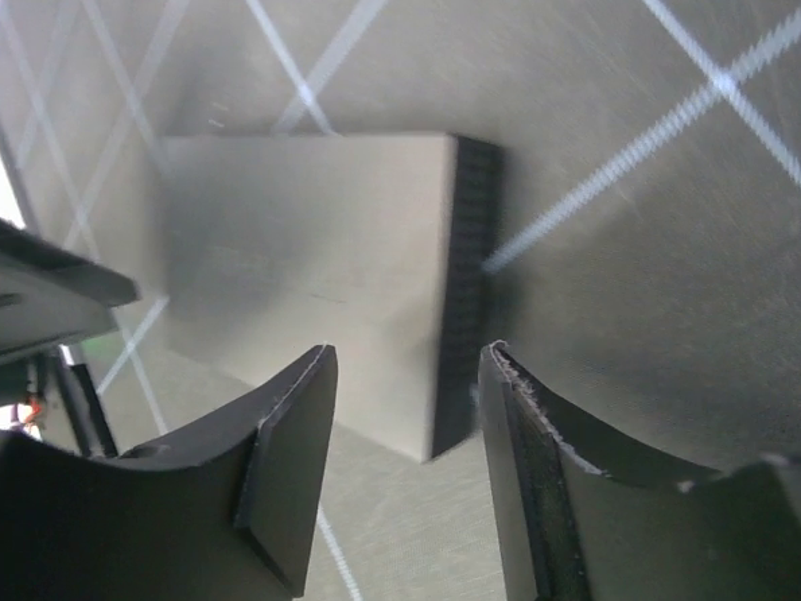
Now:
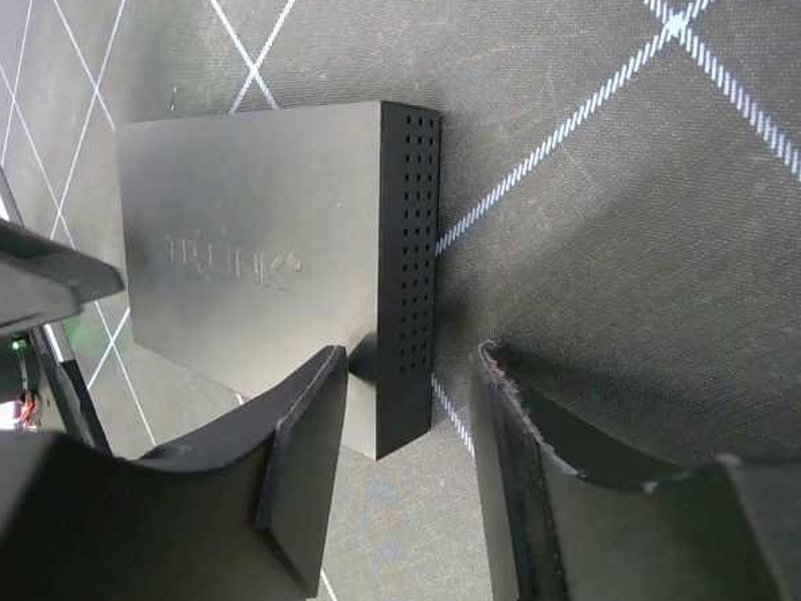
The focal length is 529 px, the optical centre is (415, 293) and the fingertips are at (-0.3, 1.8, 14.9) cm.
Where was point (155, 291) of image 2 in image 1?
[198, 299]
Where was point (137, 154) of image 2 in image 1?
[184, 167]
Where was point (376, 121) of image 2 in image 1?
[440, 151]
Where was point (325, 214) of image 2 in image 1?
[383, 233]
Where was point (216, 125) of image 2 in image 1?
[273, 146]
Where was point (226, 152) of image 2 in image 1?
[283, 171]
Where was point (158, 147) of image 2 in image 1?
[208, 162]
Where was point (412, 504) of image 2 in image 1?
[449, 508]
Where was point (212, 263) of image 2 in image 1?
[260, 274]
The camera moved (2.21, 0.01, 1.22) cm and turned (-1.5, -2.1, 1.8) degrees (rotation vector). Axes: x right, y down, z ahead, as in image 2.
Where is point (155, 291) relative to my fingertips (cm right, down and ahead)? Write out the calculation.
Match in image 1: (198, 299)
Lens distortion: small
Corrected for the turn = (198, 299) rotated by (1.5, 2.1, -1.8) degrees = (220, 292)
Parallax in x = 220 - 155 = 65 px
Pixels from centre = 220 - 415 = -195 px
Depth = (focal length * move right - pixels from centre * move ahead) / parallax = (529 * 2.21 - (-195) * 1.22) / 65 = (1169.09 - (-237.9)) / 65 = 1406.99 / 65 = 21.6 cm
Right of the camera = (x - centre x) * depth / focal length = (155 - 415) * 21.6 / 529 = -10.6 cm
Down from the camera = (y - centre y) * depth / focal length = (291 - 293) * 21.6 / 529 = -0.1 cm
Offset = (right, down, depth) - fingertips = (-10.6, -0.1, 21.6) - (-0.3, 1.8, 14.9) = (-10.3, -1.9, 6.7) cm
If I closed now, would that point be between the fingertips? no
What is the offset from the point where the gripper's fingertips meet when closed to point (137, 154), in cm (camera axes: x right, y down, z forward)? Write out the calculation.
Match in image 1: (184, 167)
Lens distortion: small
Corrected for the turn = (184, 167) rotated by (1.5, 2.1, -1.8) degrees = (201, 161)
Parallax in x = 201 - 137 = 64 px
Pixels from centre = 201 - 415 = -214 px
Depth = (focal length * move right - pixels from centre * move ahead) / parallax = (529 * 2.21 - (-214) * 1.22) / 64 = (1169.09 - (-261.08)) / 64 = 1430.17 / 64 = 22.3 cm
Right of the camera = (x - centre x) * depth / focal length = (137 - 415) * 22.3 / 529 = -11.7 cm
Down from the camera = (y - centre y) * depth / focal length = (154 - 293) * 22.3 / 529 = -5.9 cm
Offset = (right, down, depth) - fingertips = (-11.7, -5.9, 22.3) - (-0.3, 1.8, 14.9) = (-11.4, -7.7, 7.4) cm
If I closed now, would that point be between the fingertips? no
